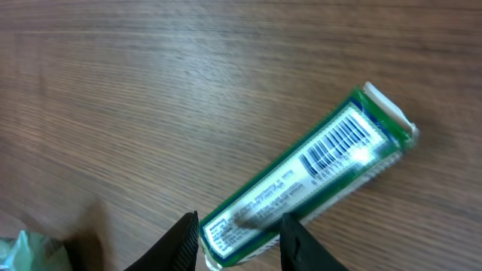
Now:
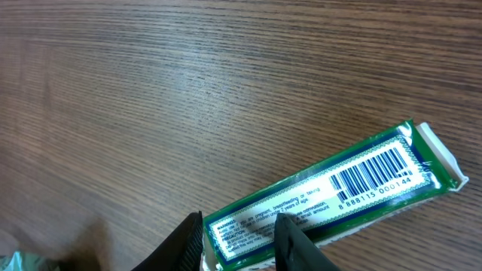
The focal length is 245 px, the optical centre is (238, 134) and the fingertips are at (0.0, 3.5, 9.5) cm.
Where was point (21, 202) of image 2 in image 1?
[26, 189]
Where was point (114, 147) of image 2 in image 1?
[106, 131]
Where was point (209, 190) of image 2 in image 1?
[192, 164]
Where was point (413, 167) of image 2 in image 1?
[369, 128]
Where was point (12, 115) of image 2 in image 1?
[12, 107]
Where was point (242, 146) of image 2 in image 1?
[219, 120]
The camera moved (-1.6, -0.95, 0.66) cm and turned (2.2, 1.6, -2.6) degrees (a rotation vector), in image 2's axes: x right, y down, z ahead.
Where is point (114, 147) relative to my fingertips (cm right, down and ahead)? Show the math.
Same point in image 1: (106, 131)
Lens distortion: small
With the camera's turn undone = (106, 131) rotated by (-2.2, -1.6, 2.6) degrees = (97, 134)
Disparity in x = 97 − 114 = -17 px
Pixels from centre = 97 − 238 = -141 px
Depth = (focal length × move right − pixels from centre × move ahead) ÷ disparity = (245 × (-1.6) − (-141) × 0.66) ÷ (-17) = (-392 − (-93.06)) ÷ (-17) = -298.94 ÷ (-17) = 17.6 cm
Right of the camera = (x − centre x) × depth ÷ focal length = (114 − 238) × 17.6 ÷ 245 = -8.9 cm
Down from the camera = (y − centre y) × depth ÷ focal length = (147 − 134) × 17.6 ÷ 245 = 0.9 cm
From the fingertips = (right, down, depth) − fingertips = (-8.9, 0.9, 17.6) − (0.0, 3.5, 9.5) = (-8.9, -2.6, 8.1) cm
Between the fingers? no
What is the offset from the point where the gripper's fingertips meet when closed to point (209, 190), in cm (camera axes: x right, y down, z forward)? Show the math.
Same point in image 1: (192, 164)
Lens distortion: small
With the camera's turn undone = (192, 164) rotated by (-2.2, -1.6, 2.6) degrees = (183, 171)
Disparity in x = 183 − 209 = -26 px
Pixels from centre = 183 − 238 = -55 px
Depth = (focal length × move right − pixels from centre × move ahead) ÷ disparity = (245 × (-1.6) − (-55) × 0.66) ÷ (-26) = (-392 − (-36.3)) ÷ (-26) = -355.7 ÷ (-26) = 13.7 cm
Right of the camera = (x − centre x) × depth ÷ focal length = (209 − 238) × 13.7 ÷ 245 = -1.6 cm
Down from the camera = (y − centre y) × depth ÷ focal length = (190 − 134) × 13.7 ÷ 245 = 3.1 cm
From the fingertips = (right, down, depth) − fingertips = (-1.6, 3.1, 13.7) − (0.0, 3.5, 9.5) = (-1.6, -0.4, 4.2) cm
Between the fingers? no
